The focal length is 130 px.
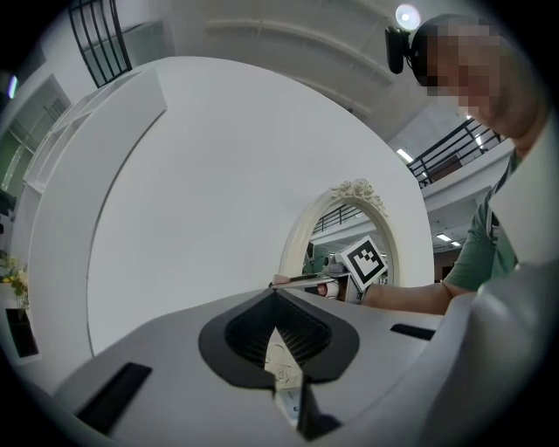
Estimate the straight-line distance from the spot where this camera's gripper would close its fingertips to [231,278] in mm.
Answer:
259

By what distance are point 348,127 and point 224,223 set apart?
3.094ft

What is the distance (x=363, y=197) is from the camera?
17.50 inches

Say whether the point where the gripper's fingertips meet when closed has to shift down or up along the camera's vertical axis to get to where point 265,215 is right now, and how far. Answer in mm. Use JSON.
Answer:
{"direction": "up", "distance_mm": 78}

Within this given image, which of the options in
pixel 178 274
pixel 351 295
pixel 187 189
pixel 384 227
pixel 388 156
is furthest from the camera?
pixel 388 156

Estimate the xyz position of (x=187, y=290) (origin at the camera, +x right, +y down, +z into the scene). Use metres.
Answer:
(-0.238, 0.174, 0.281)

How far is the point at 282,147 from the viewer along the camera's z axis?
1.574ft

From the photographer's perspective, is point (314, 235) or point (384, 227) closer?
point (314, 235)

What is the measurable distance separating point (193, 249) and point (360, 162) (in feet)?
2.622

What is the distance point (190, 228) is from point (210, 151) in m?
0.284

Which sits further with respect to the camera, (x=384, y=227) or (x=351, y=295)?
(x=384, y=227)

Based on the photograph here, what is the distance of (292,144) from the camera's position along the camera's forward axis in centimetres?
49.6

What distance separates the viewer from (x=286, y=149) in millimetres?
479

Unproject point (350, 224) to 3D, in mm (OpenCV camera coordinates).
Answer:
(280, 4, 478)

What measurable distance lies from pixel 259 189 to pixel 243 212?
3.71 inches

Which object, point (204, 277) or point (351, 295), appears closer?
point (351, 295)

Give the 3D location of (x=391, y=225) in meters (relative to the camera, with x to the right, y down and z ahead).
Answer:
(0.476, 0.008, 0.458)

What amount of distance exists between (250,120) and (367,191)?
0.575 metres

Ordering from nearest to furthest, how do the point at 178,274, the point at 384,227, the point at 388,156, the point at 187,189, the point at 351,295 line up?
the point at 351,295
the point at 178,274
the point at 187,189
the point at 384,227
the point at 388,156

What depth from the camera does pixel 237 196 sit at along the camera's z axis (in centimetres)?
38.1

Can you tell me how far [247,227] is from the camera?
14.29 inches

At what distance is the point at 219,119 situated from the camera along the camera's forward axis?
0.462 metres

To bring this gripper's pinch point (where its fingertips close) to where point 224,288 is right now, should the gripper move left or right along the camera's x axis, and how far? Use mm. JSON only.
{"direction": "left", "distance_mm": 149}

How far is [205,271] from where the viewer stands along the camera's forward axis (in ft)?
1.005

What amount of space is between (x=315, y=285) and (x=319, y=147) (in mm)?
569

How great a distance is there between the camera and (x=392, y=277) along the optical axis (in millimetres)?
433

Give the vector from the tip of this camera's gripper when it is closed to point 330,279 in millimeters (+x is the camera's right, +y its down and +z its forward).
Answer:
(79, 41, 93)
